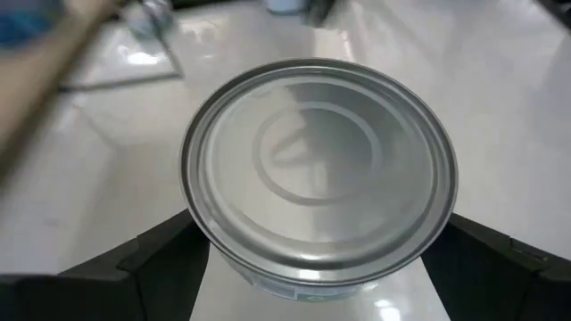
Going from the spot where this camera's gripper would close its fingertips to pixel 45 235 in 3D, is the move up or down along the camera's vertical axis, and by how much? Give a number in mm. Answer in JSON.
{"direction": "down", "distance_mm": 56}

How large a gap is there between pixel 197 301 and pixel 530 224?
28.2cm

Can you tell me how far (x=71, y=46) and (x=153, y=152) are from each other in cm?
14.0

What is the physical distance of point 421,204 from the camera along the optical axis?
78mm

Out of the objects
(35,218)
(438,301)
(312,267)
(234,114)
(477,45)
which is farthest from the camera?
(477,45)

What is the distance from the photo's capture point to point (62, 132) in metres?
0.393

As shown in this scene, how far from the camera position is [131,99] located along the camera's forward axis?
0.413 metres

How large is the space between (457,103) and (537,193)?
0.121 m

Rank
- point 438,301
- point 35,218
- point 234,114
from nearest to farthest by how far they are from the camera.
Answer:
point 234,114 < point 438,301 < point 35,218

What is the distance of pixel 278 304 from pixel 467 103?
0.944 feet

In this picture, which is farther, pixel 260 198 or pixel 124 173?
pixel 124 173

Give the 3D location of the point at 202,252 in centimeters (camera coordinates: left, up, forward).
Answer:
(2.8, -2.8, 9.3)

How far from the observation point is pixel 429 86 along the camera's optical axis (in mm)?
343

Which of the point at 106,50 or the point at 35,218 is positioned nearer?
the point at 35,218

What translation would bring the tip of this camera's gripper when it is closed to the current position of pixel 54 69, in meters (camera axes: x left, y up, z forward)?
(0.185, 0.090, 0.105)

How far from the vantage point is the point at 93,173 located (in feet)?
1.114

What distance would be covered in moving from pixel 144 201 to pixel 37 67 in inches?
5.95

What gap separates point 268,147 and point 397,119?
0.042 m

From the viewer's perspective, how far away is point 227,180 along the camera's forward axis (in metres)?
0.084

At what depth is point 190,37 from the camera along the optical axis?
491mm

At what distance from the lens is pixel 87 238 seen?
0.946 ft

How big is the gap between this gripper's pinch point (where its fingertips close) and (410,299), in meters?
0.159

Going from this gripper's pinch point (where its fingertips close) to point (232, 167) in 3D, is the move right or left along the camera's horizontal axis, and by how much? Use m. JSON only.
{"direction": "left", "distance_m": 0.027}

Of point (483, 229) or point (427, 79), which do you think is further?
point (427, 79)

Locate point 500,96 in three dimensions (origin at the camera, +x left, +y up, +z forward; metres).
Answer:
(-0.237, 0.075, 0.318)

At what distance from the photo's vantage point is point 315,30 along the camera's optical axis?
1.469 feet

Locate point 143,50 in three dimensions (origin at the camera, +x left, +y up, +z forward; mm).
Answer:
(246, 193, 487)
